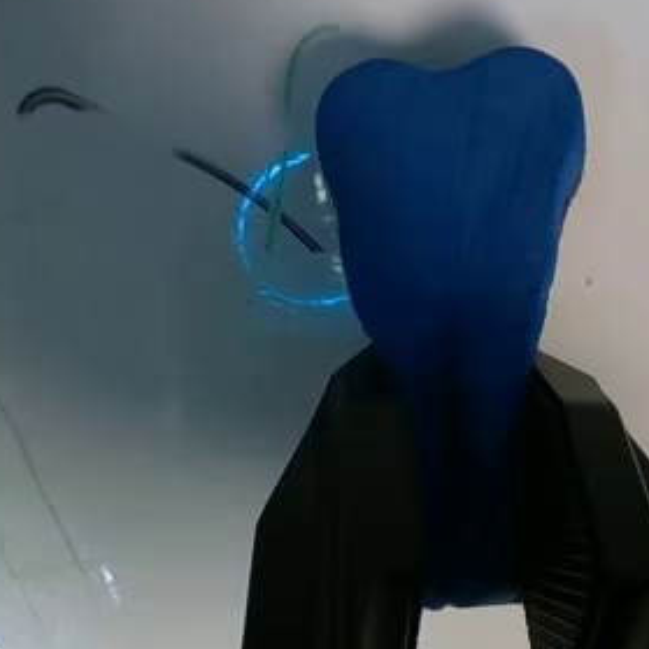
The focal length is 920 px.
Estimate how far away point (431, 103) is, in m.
0.123
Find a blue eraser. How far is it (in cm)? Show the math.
Pixel: (447, 166)
Edge pixels: (444, 70), (496, 603)
Size in pixels = √((496 - 444)² + (603 - 70)²) = 536 px
Real size ≈ 7.3 cm
Distance from the camera = focal length · real size / size in pixels = 920 · 7.3 / 536 = 12.5 cm
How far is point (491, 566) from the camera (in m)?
0.125
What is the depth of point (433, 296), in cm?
12.2
